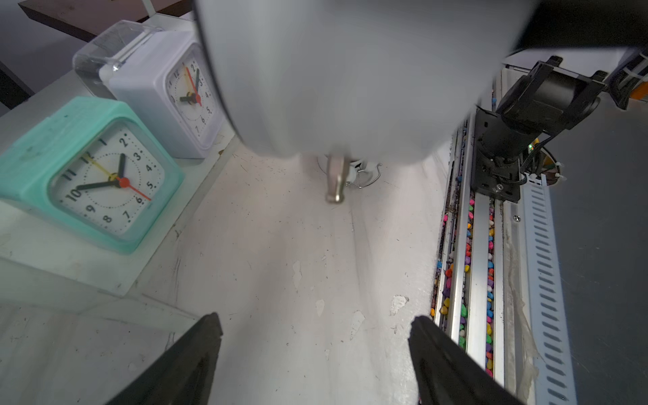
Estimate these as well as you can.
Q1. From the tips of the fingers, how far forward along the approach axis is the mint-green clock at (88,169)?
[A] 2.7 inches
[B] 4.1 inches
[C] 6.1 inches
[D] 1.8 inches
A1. D

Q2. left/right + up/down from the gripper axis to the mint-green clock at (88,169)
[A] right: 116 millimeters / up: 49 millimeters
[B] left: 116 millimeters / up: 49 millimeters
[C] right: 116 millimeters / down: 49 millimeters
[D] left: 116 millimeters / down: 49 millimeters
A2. B

